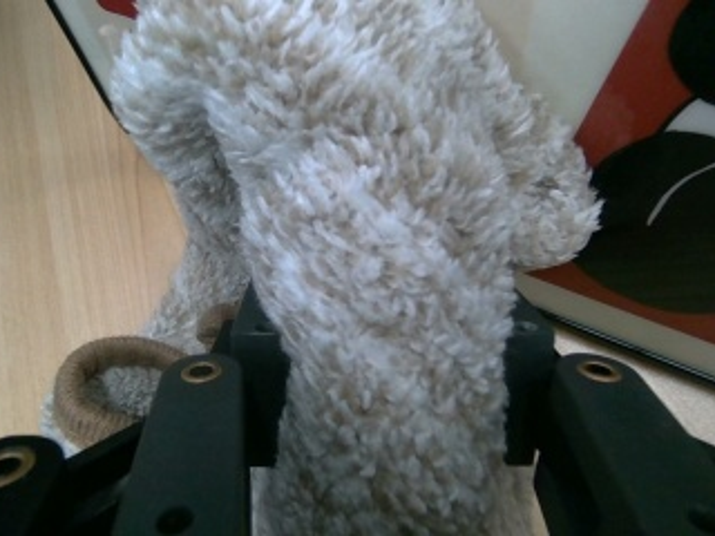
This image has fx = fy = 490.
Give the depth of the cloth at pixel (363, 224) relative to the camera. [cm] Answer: Approximately 7.0 cm.
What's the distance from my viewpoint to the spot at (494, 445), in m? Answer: 0.074 m, roughly.
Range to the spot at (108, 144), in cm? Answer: Somewhere near 19.7 cm.
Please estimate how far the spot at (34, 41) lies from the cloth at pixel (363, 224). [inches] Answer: About 10.2 in apart.
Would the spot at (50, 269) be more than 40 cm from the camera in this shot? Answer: No
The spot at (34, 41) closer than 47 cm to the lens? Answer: Yes
